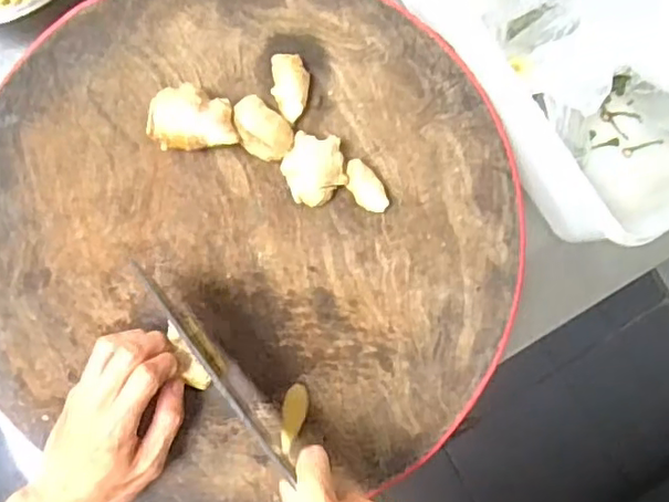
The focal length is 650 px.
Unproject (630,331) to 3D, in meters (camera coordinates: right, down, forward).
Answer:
(0.627, 0.170, 1.413)

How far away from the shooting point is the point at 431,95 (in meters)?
0.516

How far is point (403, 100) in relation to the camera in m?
0.515

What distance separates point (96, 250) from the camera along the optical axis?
0.481 metres

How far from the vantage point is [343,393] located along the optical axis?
48.8cm

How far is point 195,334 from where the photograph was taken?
446mm

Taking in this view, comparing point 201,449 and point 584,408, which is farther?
point 584,408

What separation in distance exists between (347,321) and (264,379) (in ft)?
0.248

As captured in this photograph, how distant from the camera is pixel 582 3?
0.527 meters

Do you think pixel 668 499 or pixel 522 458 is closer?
pixel 668 499

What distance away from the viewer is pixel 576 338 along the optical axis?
1.397 metres

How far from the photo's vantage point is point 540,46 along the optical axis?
1.810ft

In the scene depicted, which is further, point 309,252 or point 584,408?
point 584,408

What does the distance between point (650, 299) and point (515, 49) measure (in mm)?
1025

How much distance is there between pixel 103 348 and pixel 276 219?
6.23 inches

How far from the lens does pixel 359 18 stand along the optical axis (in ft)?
1.696

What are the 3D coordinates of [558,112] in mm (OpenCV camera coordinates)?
(185, -115, 549)

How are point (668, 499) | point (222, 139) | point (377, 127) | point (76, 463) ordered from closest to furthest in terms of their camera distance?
point (76, 463), point (222, 139), point (377, 127), point (668, 499)

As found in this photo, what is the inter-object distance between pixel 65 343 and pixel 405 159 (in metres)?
0.290

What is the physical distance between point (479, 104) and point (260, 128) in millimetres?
175

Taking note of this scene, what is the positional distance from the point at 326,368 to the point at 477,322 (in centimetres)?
11.9

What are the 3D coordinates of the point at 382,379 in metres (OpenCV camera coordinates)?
(0.035, 0.096, 0.491)

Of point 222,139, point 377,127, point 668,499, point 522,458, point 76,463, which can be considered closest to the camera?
point 76,463
